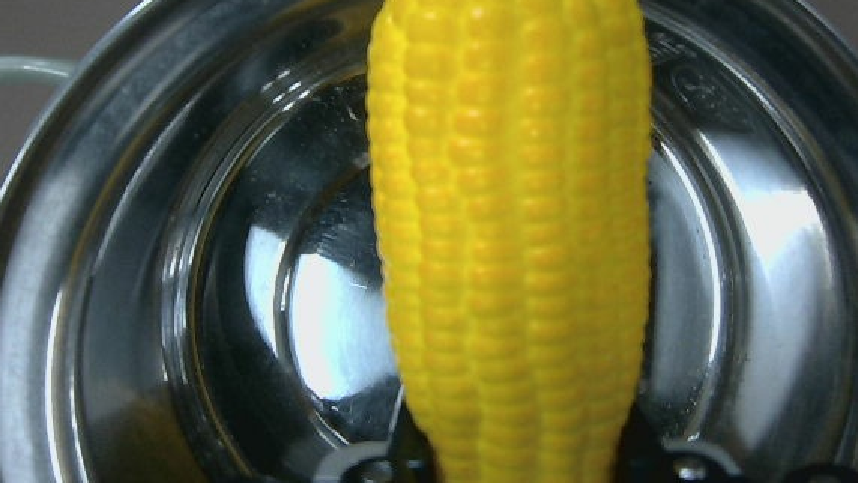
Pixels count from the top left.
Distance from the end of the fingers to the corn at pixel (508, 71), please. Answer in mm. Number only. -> 88
